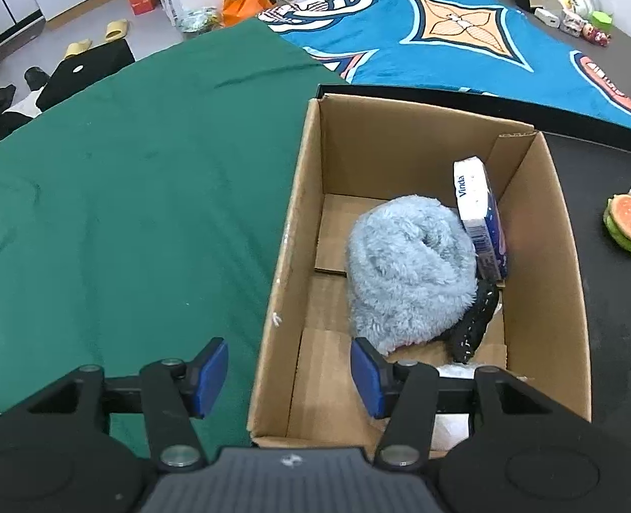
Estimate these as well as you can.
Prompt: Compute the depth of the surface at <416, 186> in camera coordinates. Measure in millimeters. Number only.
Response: 278

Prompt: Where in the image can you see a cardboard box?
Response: <567, 293>

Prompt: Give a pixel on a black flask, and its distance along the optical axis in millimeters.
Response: Not visible

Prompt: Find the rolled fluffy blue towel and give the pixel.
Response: <411, 273>

